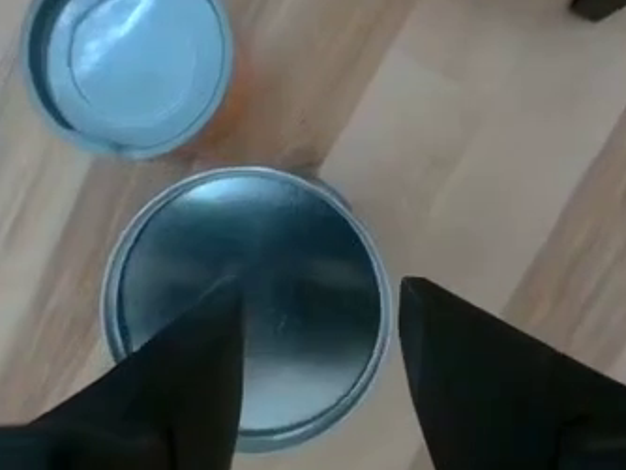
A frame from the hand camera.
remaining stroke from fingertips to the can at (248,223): 6.7 centimeters
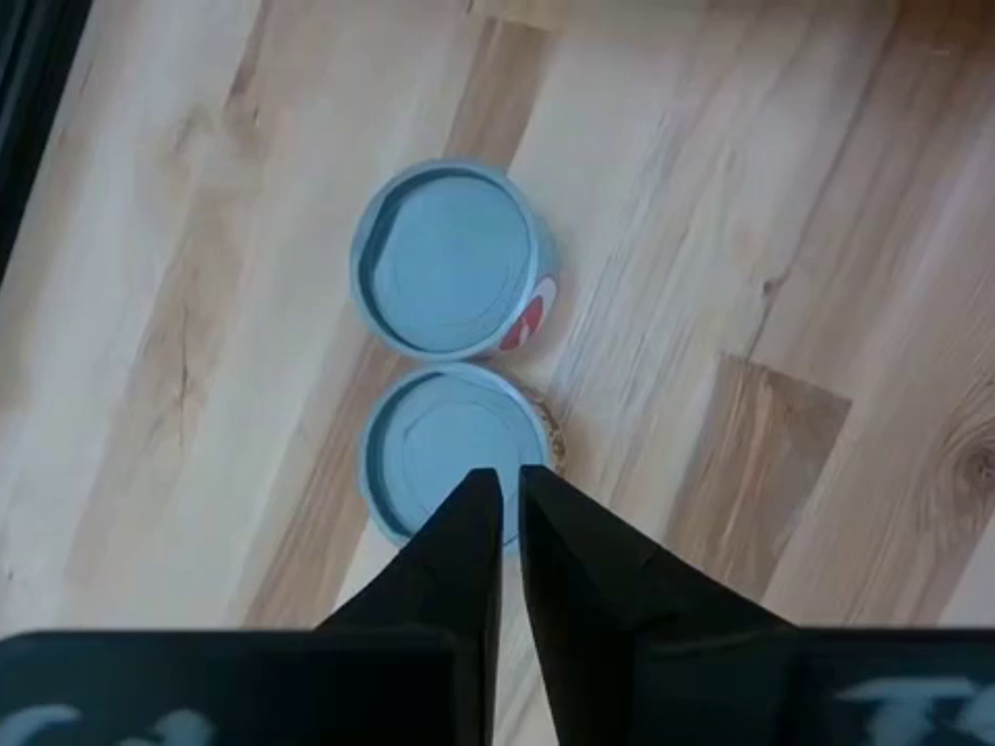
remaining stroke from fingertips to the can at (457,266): 12.8 centimeters
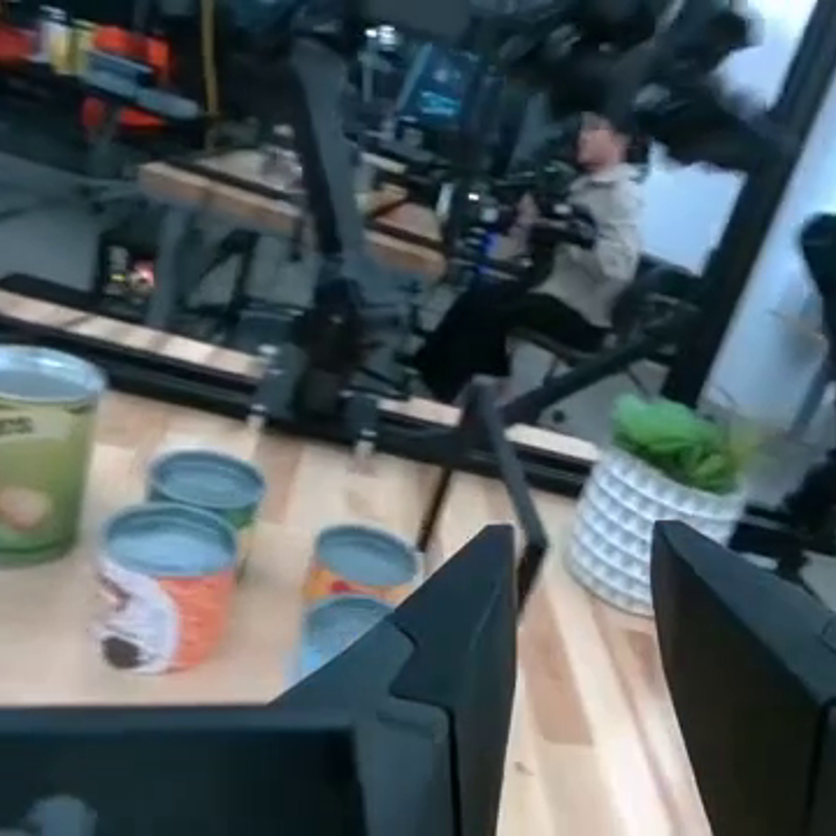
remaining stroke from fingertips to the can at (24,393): 24.5 centimeters
